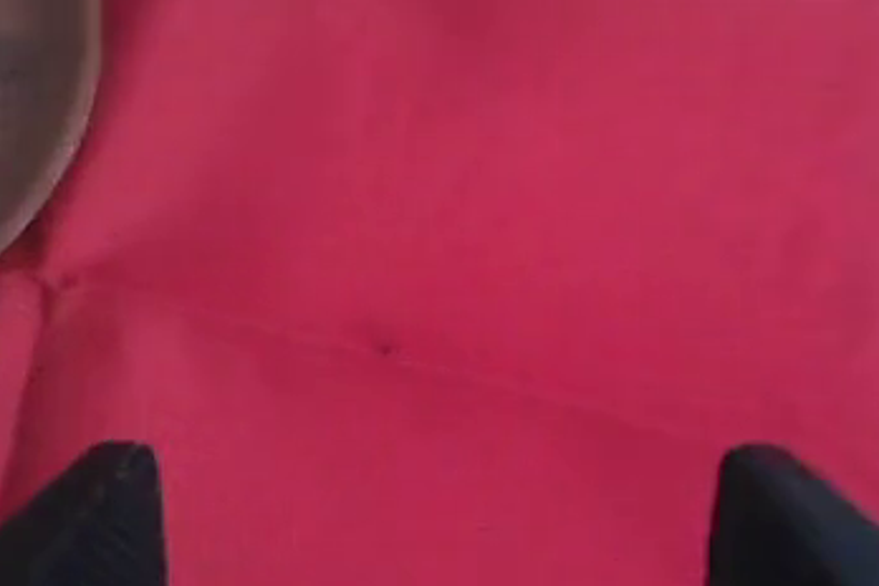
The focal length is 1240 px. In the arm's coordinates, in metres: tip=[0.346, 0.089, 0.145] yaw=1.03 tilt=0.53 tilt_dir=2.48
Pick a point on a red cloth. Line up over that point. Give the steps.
Red cloth: at (519, 175)
Going straight down, the gripper lands at: (373, 459)
Offset right in the picture ≈ 0.033 m
Offset up in the picture ≈ 0.065 m
Picture right, in the arm's axes = (cos(yaw), sin(yaw)) = (cos(1.03), sin(1.03)) = (0.515, 0.857)
Picture up, in the arm's axes = (-sin(yaw), cos(yaw)) = (-0.857, 0.515)
Move = offset right · picture right + offset up · picture up = 0.033 · (0.515, 0.857) + 0.065 · (-0.857, 0.515) = (-0.039, 0.062) m
Target = tip + move = (0.346, 0.089) + (-0.039, 0.062) = (0.307, 0.151) m
Length of the move = √((-0.039)² + 0.062²) = 0.073 m
Lined up before moving (within 0.02 m)? 0.073 ≥ 0.02, so no
